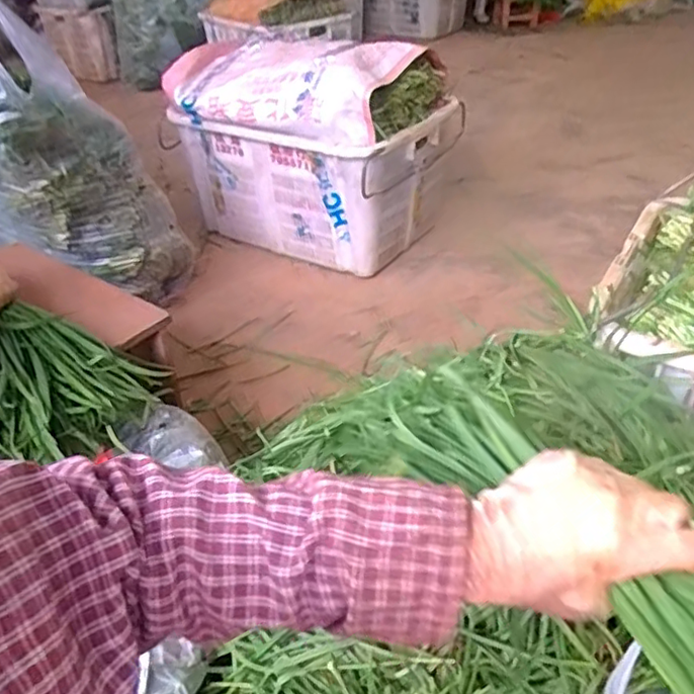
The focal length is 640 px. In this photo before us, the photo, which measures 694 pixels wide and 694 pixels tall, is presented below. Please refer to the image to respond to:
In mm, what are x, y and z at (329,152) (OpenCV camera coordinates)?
(-38, -420, 1370)

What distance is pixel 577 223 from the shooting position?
1.83 meters

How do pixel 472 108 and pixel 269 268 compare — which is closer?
pixel 269 268

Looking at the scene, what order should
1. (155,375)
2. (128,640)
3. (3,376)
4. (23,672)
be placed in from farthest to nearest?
(155,375), (3,376), (128,640), (23,672)

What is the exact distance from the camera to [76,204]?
51.00 inches

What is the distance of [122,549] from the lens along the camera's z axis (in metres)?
0.31

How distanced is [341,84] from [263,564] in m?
1.14

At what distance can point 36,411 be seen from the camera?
82.4 centimetres

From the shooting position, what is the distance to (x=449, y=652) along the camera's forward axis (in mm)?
670

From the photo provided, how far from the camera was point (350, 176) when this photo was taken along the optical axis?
4.522 feet

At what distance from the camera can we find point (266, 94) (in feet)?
4.41

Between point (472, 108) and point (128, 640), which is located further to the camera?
point (472, 108)

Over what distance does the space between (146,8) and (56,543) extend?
2.43m

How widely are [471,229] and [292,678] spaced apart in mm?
1398

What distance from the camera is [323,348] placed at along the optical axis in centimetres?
139.6

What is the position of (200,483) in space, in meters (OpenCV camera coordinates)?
(-0.082, 0.076, 0.359)

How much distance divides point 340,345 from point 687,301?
0.75 m

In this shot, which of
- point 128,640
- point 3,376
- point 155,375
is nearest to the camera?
point 128,640

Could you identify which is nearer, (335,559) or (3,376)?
(335,559)

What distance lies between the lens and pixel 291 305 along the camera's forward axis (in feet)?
4.91

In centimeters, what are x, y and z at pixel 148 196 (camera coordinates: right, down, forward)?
(-43.0, -32.6, 138.0)

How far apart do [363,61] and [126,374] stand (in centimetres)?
85.6

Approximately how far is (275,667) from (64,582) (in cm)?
49.4
